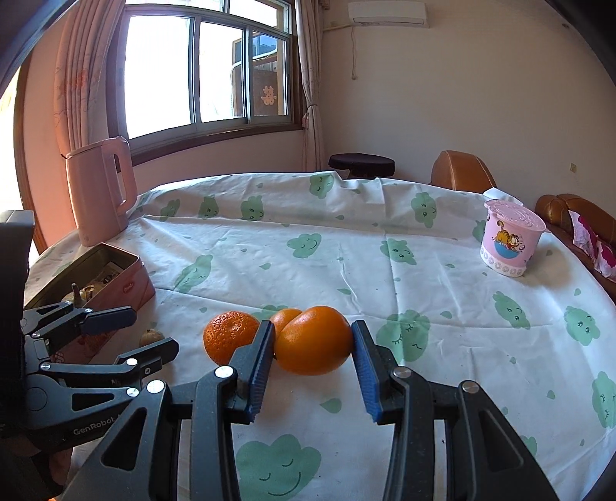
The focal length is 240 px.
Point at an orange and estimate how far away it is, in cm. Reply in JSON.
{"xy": [312, 339], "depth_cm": 10.3}
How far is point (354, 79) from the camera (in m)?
1.830
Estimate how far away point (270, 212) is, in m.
0.381
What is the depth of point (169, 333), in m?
0.187
